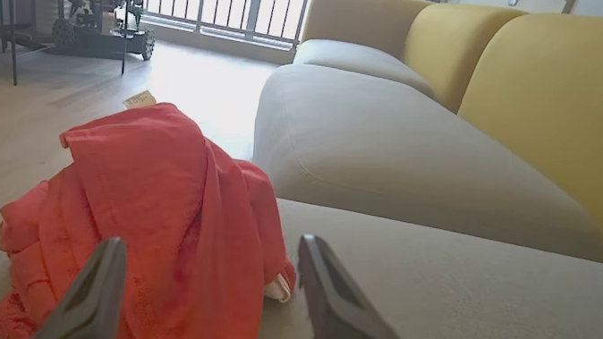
Operator: i need the depth for pixel (358, 202)
Robot: 2.5 feet
Operator: Is the distance from the camera to pixel (172, 42) smaller than the distance from the camera to pixel (201, 329)? True or false?
Robot: False
Operator: Tell me which of pixel (254, 60) and pixel (228, 123) sits nearer to the lens.
Robot: Pixel (228, 123)
